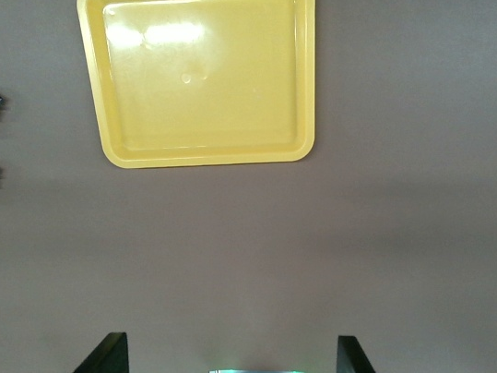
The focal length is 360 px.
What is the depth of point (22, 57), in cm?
54.6
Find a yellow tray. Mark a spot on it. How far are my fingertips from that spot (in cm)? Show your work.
Where the fingertips would meet: pixel (236, 342), depth ≈ 16.4 cm
Yellow tray: pixel (203, 72), depth ≈ 55.0 cm
Forward = object depth - fingertip depth = 55.0 - 16.4 = 38.6 cm
Right of the fingertips ≈ -7.6 cm
Down from the fingertips ≈ -27.5 cm
Straight-line distance = √(forward² + right² + down²) = √(38.6² + (-7.6)² + (-27.5)²) = 48.0 cm
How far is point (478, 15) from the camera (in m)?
0.519
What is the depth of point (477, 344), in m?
0.696
